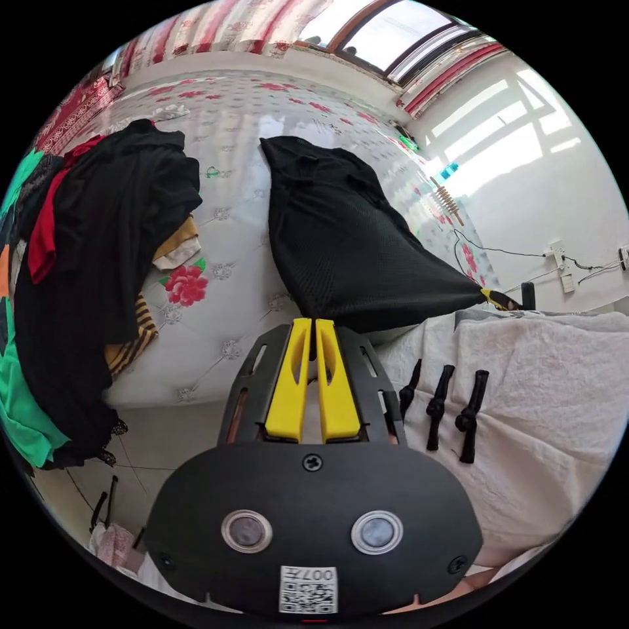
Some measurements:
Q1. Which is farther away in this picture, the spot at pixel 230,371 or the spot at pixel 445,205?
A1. spot at pixel 445,205

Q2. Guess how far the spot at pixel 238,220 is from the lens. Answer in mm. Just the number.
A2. 371

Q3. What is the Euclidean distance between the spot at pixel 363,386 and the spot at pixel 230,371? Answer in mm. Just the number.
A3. 304

